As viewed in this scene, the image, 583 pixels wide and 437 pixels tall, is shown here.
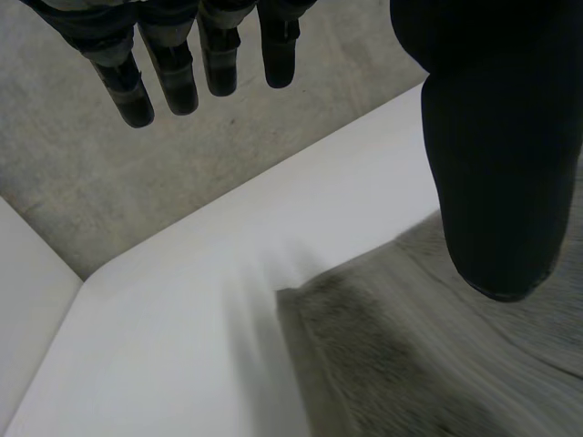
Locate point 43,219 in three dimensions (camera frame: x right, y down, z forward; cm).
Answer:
(-39.7, -0.3, 56.5)

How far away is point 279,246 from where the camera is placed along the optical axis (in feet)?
1.228

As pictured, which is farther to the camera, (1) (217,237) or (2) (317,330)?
(1) (217,237)

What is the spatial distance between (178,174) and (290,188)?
21.5 cm

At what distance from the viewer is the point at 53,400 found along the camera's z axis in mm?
339

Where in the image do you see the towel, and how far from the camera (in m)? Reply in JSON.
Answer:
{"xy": [410, 365], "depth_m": 0.193}

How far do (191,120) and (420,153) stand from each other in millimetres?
359

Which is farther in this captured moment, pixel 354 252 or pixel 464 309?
pixel 354 252

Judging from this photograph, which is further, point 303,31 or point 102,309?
point 303,31

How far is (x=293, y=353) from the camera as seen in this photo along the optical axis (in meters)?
0.240

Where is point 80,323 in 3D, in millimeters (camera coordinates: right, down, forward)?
(-271, 131, 454)

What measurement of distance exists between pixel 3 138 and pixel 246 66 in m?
0.372

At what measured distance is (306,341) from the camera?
0.801 feet

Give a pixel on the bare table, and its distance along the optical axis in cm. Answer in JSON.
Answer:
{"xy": [182, 320], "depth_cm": 34.3}

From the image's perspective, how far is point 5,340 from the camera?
40.0 centimetres

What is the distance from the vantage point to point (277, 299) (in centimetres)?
30.0

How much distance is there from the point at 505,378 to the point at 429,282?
78mm

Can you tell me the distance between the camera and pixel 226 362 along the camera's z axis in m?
0.265

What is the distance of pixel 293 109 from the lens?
60.8 centimetres
